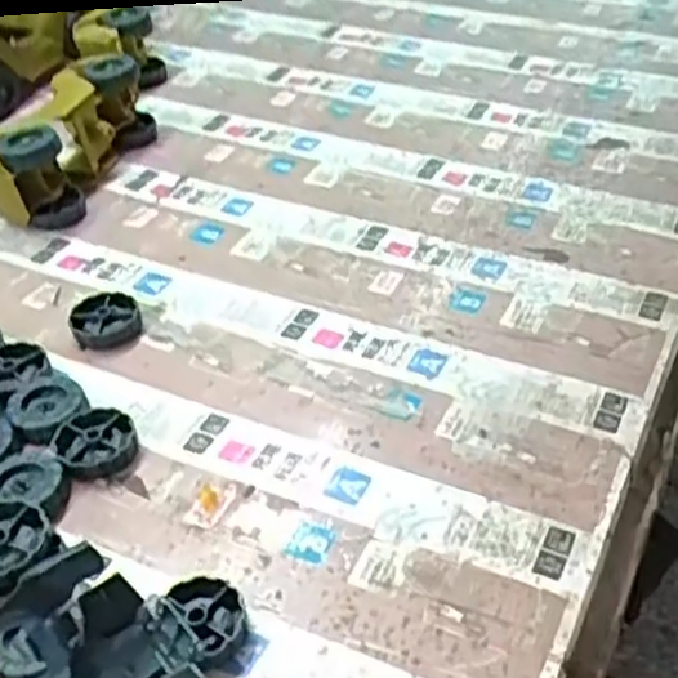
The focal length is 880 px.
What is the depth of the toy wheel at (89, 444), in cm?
44.3
